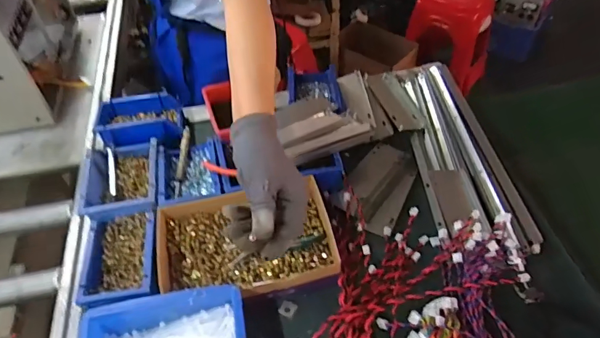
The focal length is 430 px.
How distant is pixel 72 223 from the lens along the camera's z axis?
784 mm

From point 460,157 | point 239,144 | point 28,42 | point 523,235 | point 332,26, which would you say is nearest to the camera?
point 239,144

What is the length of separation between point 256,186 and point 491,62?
2284mm

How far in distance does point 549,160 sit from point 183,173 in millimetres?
767

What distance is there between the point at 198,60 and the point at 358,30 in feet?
3.846

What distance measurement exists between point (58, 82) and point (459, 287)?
3.242 feet

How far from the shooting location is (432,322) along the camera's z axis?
1.958ft

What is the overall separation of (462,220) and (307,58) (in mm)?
1072

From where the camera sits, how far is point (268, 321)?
2.100 ft

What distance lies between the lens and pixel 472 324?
59.7 cm

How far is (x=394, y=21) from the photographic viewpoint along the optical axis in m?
2.159

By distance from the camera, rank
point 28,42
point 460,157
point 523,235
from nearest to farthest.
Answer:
point 523,235
point 460,157
point 28,42

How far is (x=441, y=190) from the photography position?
0.752 m

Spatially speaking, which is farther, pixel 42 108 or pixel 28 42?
pixel 28 42

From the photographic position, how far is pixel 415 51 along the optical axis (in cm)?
201.5

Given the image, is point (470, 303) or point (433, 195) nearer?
point (470, 303)

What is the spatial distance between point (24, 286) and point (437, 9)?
1.874m

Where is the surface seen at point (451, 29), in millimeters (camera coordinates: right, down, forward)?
(686, -633, 1971)

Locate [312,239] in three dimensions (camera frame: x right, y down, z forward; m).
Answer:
(0.020, 0.113, 0.695)

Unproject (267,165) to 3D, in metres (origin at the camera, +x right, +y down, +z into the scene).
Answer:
(-0.035, -0.004, 0.457)

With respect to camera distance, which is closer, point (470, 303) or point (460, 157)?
point (470, 303)

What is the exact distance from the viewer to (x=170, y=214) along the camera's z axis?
722 millimetres

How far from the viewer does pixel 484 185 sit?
2.500 ft
